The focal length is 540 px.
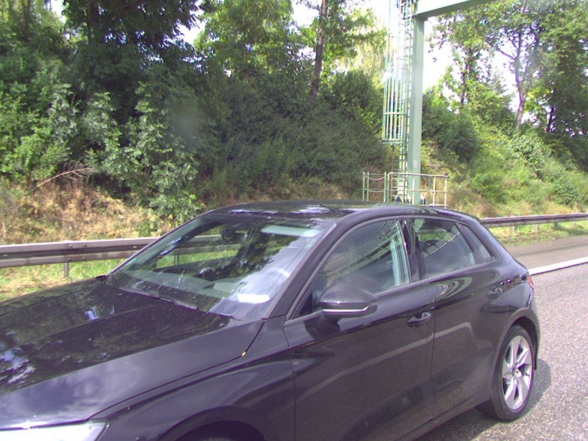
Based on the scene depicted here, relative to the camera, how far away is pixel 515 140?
3221 cm

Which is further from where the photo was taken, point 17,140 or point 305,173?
point 305,173

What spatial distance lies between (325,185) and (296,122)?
2509 millimetres

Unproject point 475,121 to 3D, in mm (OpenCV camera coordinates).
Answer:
(9497, -5064, 29216)

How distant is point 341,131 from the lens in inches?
838

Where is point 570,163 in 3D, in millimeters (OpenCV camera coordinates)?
(18322, -3685, 37564)

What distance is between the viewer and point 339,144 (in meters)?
19.7

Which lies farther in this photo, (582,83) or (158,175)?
(582,83)

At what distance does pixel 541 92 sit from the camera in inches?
1684

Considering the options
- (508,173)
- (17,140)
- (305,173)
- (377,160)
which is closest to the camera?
(17,140)

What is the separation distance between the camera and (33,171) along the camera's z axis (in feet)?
36.2

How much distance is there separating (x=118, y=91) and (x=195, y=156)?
2.53m

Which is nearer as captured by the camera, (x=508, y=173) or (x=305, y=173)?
(x=305, y=173)

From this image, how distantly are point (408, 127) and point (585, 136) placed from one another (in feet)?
86.7

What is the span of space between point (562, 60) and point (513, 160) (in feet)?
30.3

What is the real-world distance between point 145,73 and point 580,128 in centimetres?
3561

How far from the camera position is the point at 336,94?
24.4 metres

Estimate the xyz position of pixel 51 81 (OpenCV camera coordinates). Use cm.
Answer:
(-642, -353, 1350)

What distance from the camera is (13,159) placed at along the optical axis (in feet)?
34.2

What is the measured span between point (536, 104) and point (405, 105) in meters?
35.4

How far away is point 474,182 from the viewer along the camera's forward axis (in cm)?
2536

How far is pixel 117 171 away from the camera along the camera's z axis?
39.5 ft

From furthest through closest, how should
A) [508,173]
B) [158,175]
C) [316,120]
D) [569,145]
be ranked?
[569,145] → [508,173] → [316,120] → [158,175]
